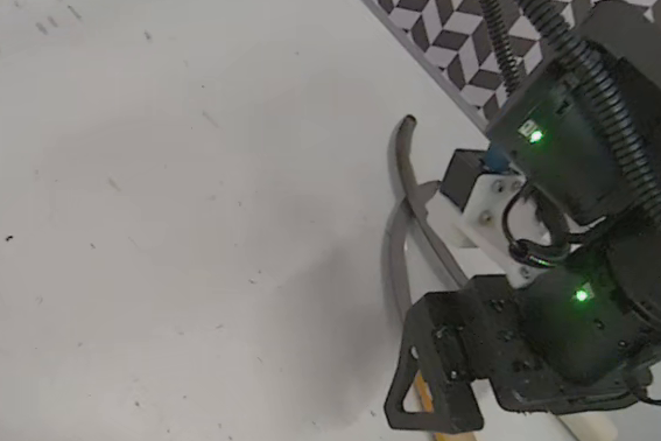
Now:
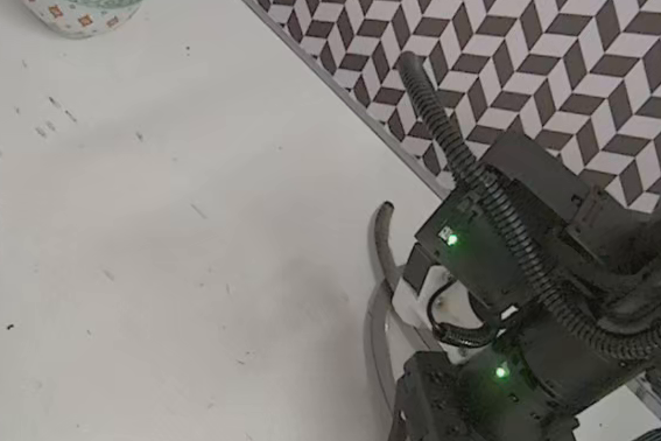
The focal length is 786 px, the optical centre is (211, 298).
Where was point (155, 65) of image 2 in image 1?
out of view
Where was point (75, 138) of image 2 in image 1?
[79, 37]
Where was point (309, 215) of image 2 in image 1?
[327, 127]
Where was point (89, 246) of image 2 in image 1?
[93, 154]
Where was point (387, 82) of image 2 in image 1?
out of view
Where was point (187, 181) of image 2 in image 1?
[198, 87]
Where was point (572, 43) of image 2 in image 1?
out of view
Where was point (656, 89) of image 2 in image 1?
out of view
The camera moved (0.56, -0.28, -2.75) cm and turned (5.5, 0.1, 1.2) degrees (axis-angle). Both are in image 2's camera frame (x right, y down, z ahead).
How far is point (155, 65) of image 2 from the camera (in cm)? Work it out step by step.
In image 1: out of view, so can't triangulate
Depth by eye ≈ 66.0 cm
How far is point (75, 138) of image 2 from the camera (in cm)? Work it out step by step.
In image 1: (79, 37)
Lens distortion: small, but non-square pixels can throw off triangulation
Depth by eye ≈ 58.0 cm
